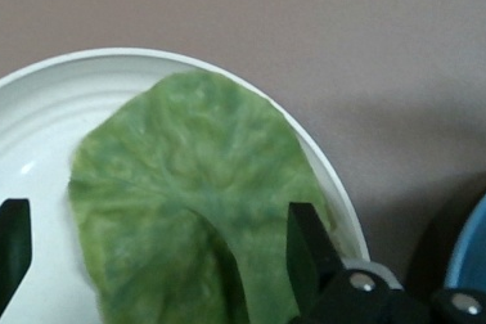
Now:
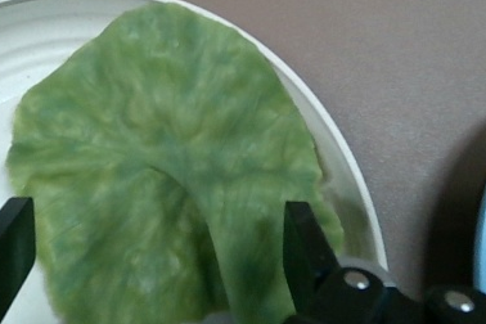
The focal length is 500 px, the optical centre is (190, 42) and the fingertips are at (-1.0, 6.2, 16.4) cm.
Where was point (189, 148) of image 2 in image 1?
[223, 196]
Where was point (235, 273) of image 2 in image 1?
[259, 306]
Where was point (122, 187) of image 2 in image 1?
[164, 224]
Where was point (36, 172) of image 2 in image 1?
[94, 208]
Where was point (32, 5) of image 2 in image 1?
[95, 62]
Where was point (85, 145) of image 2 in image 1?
[134, 187]
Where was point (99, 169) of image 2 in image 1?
[146, 207]
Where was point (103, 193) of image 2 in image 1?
[147, 228]
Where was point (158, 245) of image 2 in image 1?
[193, 276]
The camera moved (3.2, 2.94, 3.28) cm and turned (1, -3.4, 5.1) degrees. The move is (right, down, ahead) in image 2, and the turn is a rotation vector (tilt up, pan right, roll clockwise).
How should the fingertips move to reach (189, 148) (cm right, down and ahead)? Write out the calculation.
Same point in image 1: (223, 196)
Lens distortion: small
Corrected for the turn = (223, 196) rotated by (-1, 3.4, -5.1) degrees = (267, 202)
Parallax in x = 267 − 189 = 78 px
Pixels from centre = 267 − 190 = 77 px
Depth = (focal length × move right − pixels from centre × move ahead) / parallax = (500 × 3.2 − 77 × 3.28) / 78 = (1600 − 252.56) / 78 = 1347.44 / 78 = 17.3 cm
Right of the camera = (x − centre x) × depth / focal length = (189 − 190) × 17.3 / 500 = 0.0 cm
Down from the camera = (y − centre y) × depth / focal length = (148 − 42) × 17.3 / 500 = 3.7 cm
From the fingertips = (right, down, depth) − fingertips = (0.0, 3.7, 17.3) − (-1.0, 6.2, 16.4) = (1.0, -2.5, 0.9) cm
Between the fingers? no
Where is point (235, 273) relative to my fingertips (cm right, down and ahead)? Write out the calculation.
Same point in image 1: (259, 306)
Lens distortion: small
Corrected for the turn = (259, 306) rotated by (-1, 3.4, -5.1) degrees = (314, 312)
Parallax in x = 314 − 235 = 79 px
Pixels from centre = 314 − 190 = 124 px
Depth = (focal length × move right − pixels from centre × move ahead) / parallax = (500 × 3.2 − 124 × 3.28) / 79 = (1600 − 406.72) / 79 = 1193.28 / 79 = 15.1 cm
Right of the camera = (x − centre x) × depth / focal length = (235 − 190) × 15.1 / 500 = 1.4 cm
Down from the camera = (y − centre y) × depth / focal length = (273 − 42) × 15.1 / 500 = 7.0 cm
From the fingertips = (right, down, depth) − fingertips = (1.4, 7.0, 15.1) − (-1.0, 6.2, 16.4) = (2.4, 0.8, -1.3) cm
Between the fingers? maybe
